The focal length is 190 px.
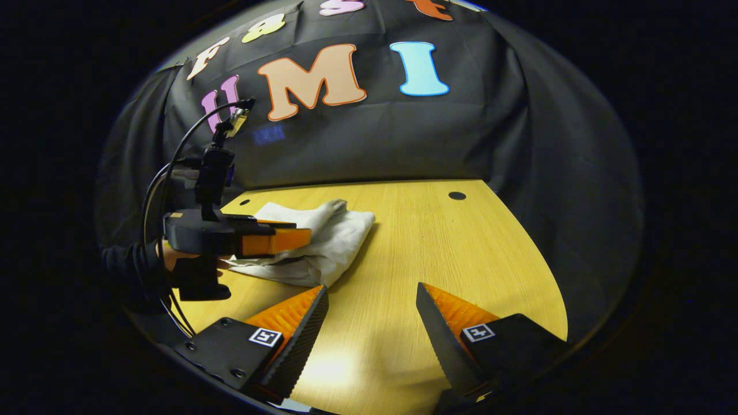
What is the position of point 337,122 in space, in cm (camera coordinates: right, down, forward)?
(-11.0, -33.7, 53.9)

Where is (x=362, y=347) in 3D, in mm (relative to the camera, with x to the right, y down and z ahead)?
(-10, 212, 188)

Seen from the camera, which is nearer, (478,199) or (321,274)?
(321,274)

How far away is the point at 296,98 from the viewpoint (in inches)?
19.15

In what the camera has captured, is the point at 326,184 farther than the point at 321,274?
Yes

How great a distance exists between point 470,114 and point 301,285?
681 millimetres

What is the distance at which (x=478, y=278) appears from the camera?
0.852 feet

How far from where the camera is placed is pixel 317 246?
31.2 cm

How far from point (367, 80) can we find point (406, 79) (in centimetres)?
12.1

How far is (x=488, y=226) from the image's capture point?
1.230 ft

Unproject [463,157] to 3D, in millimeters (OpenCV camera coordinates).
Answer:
(312, -207, 538)

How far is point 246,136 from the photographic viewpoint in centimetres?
56.8

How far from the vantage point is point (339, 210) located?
0.404 meters

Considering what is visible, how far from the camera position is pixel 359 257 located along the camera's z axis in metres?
0.355

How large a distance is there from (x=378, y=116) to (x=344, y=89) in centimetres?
15.6

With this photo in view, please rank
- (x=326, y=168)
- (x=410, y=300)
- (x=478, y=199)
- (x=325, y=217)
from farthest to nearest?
(x=326, y=168) > (x=478, y=199) > (x=325, y=217) > (x=410, y=300)

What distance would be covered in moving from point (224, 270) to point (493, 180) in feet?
2.918

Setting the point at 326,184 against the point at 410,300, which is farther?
the point at 326,184

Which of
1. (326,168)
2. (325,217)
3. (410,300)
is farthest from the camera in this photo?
(326,168)

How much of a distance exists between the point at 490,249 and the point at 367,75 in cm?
63.7

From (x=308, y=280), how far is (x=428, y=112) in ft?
1.947

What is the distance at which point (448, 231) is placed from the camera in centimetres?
38.4

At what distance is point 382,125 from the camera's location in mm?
527
